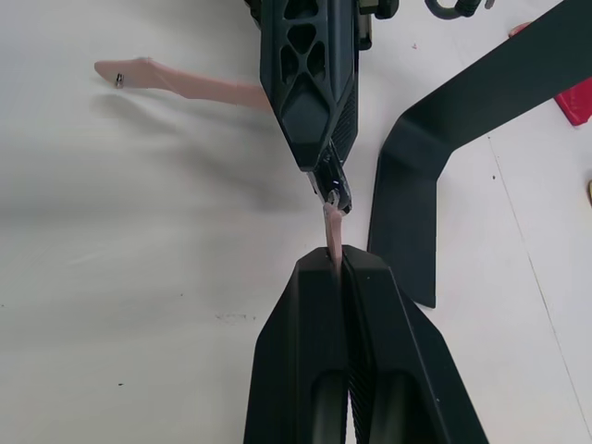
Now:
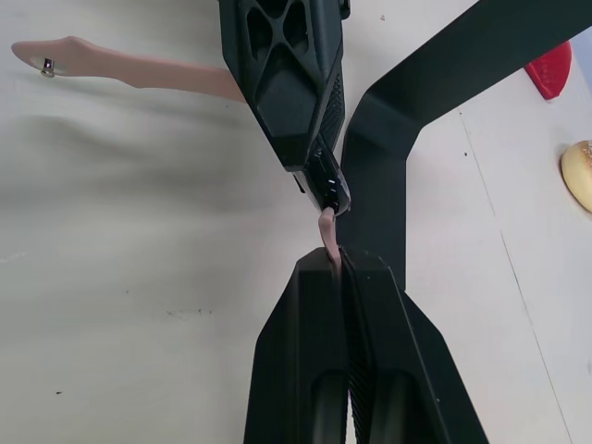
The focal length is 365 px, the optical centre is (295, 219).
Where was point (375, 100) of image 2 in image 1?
[408, 124]
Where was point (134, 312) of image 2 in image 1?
[187, 313]
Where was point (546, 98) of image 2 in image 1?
[573, 124]
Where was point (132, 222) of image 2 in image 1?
[187, 230]
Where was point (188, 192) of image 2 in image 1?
[237, 205]
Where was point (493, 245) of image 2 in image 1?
[521, 268]
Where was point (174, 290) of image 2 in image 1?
[223, 295]
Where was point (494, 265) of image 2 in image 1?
[522, 288]
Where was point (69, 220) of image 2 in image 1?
[134, 226]
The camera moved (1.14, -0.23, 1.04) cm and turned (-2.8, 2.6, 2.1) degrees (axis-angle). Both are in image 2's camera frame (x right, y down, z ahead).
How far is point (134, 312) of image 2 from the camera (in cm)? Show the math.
Same point in image 1: (187, 313)
Lens distortion: small
Without the rotation = (187, 313) rotated by (2.8, -2.6, -2.1) degrees = (173, 300)
Disparity in x = 173 − 134 = 39 px
Pixels from centre = 173 − 295 = -122 px
Depth = (focal length × move right − pixels from centre × move ahead) / disparity = (365 × 1.14 − (-122) × 1.04) / 39 = (416.1 − (-126.88)) / 39 = 542.98 / 39 = 13.9 cm
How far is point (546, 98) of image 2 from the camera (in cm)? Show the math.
Same point in image 1: (573, 124)
Lens distortion: small
Without the rotation = (573, 124) rotated by (2.8, -2.6, -2.1) degrees = (548, 98)
Disparity in x = 548 − 546 = 2 px, too small to triangulate
Estimated depth ≈ 45.8 cm
